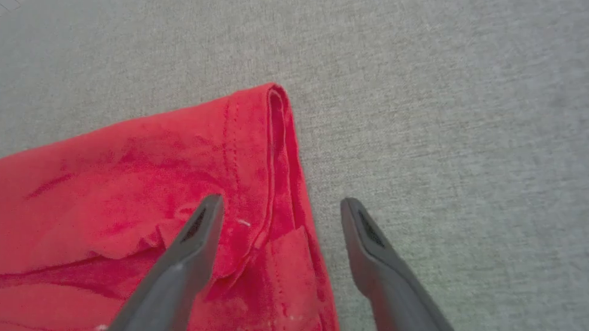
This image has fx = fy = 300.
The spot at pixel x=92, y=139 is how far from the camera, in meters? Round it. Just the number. 0.14
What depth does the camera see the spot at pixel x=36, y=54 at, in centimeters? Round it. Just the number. 23
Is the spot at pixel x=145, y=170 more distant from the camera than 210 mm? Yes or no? no
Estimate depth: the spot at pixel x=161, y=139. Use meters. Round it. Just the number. 0.13
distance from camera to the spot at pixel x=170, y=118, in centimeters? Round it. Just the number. 13
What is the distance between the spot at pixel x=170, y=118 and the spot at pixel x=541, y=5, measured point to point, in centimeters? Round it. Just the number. 16
